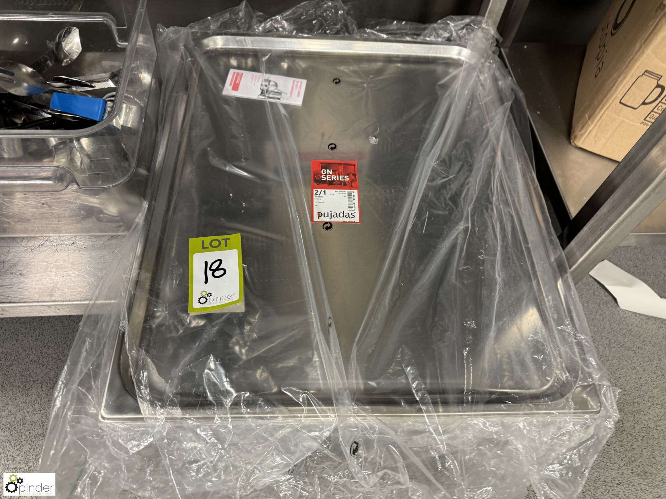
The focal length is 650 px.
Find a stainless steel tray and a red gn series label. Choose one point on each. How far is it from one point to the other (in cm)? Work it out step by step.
Stainless steel tray: pixel (271, 232), depth: about 86.6 cm
Red gn series label: pixel (335, 191), depth: about 90.7 cm
Gap in the image plane: about 10.2 cm
Depth gap = 90.7 - 86.6 = 4.1 cm
Straight-line distance = sqrt(gap in the image plane^2 + depth gap^2) = sqrt(10.2^2 + 4.1^2) = 11.0 cm
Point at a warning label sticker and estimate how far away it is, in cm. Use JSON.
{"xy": [264, 87], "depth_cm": 99.4}
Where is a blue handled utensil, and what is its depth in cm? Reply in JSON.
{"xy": [79, 105], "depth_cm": 83.5}
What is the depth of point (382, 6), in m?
1.116
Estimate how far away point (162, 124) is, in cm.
95.7
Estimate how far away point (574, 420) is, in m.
0.763
